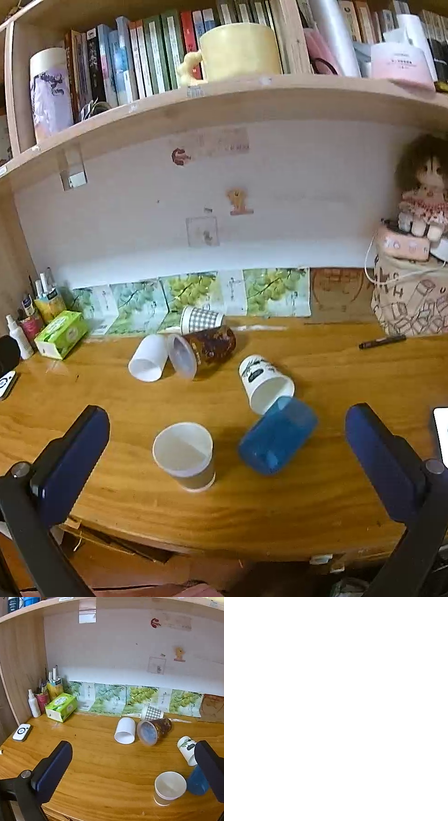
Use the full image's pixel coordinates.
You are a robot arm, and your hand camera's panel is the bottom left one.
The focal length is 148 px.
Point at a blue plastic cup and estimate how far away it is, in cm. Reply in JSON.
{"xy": [197, 782], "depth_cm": 30.6}
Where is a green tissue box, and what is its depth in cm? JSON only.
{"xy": [61, 706], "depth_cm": 54.8}
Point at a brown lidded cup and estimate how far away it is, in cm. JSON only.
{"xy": [153, 729], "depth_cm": 48.8}
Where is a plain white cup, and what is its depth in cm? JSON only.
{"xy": [125, 731], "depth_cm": 46.2}
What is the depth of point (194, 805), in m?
0.286
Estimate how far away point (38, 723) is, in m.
0.534
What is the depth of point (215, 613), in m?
0.449
